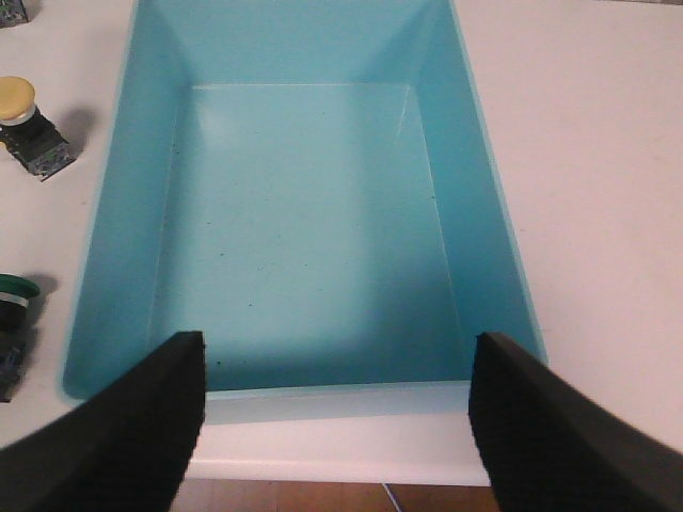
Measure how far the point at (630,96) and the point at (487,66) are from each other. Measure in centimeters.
13.9 centimeters
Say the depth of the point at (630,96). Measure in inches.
20.1 inches
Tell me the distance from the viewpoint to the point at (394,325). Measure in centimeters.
37.2 centimeters
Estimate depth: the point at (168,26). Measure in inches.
16.7 inches
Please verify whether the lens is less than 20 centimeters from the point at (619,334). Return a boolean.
false
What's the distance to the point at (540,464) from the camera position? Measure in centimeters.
8.4 centimeters
